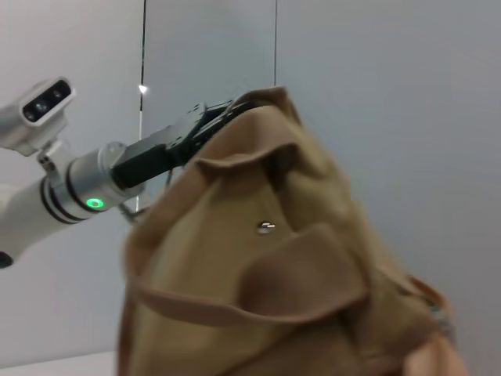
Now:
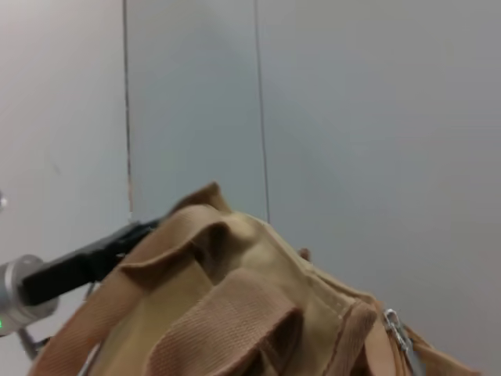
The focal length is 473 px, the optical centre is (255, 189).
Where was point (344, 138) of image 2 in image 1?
[349, 138]
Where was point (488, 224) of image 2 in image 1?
[479, 232]
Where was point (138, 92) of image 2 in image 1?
[152, 75]
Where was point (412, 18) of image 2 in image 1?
[426, 30]
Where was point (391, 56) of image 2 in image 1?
[402, 65]
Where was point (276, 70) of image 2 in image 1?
[290, 66]
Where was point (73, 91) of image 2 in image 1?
[89, 68]
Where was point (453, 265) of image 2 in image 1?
[442, 268]
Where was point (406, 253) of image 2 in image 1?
[399, 253]
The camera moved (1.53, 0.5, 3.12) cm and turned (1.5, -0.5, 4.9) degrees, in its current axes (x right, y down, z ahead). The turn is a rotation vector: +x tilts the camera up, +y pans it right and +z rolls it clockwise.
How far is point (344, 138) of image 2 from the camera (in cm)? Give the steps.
In image 1: (349, 138)
Lens distortion: small
With the camera's turn undone = (349, 138) rotated by (-1.5, 0.5, -4.9) degrees = (349, 142)
Parallax in x = 349 - 344 = 5 px, too small to triangulate
Depth ~ 70.3 cm
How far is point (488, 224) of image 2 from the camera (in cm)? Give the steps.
In image 1: (479, 232)
Lens distortion: small
With the camera's turn undone = (479, 232) rotated by (-1.5, 0.5, -4.9) degrees = (488, 225)
Parallax in y = 225 - 224 = 1 px, too small to triangulate
Depth ~ 56.6 cm
